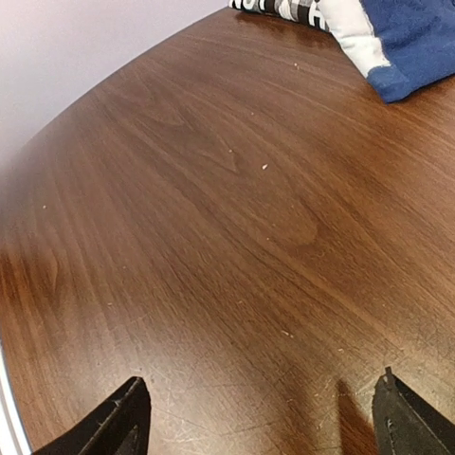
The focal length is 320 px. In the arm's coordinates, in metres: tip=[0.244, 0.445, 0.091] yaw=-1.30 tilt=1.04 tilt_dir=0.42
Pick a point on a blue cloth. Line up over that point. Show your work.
Blue cloth: pixel (432, 38)
Spot straight below the gripper: (298, 406)
Offset right in the picture ~ 0.172 m
Offset up in the picture ~ 0.287 m
Picture right, in the arm's axes = (cos(yaw), sin(yaw)) = (cos(-1.30), sin(-1.30)) = (0.267, -0.964)
Picture up, in the arm's axes = (-sin(yaw), cos(yaw)) = (0.964, 0.267)
Move = offset right * picture right + offset up * picture up = 0.172 * (0.267, -0.964) + 0.287 * (0.964, 0.267) = (0.323, -0.089) m
New position = tip + move = (0.244, 0.445) + (0.323, -0.089) = (0.567, 0.356) m
Length of the move = sqrt(0.323**2 + (-0.089)**2) = 0.335 m
Lined up already (within 0.02 m)? 0.335 >= 0.02, so no
